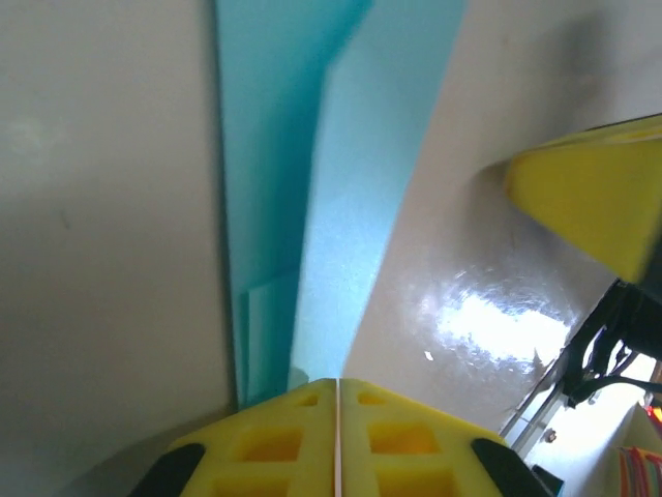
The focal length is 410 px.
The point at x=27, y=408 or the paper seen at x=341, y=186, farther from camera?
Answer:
the paper seen at x=341, y=186
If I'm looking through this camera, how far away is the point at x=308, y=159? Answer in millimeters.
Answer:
84 mm
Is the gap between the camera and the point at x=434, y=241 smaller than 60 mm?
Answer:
nope
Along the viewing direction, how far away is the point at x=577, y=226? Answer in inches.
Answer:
4 in
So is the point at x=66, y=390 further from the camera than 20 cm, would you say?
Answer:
nope
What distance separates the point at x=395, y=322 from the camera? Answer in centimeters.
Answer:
12 cm
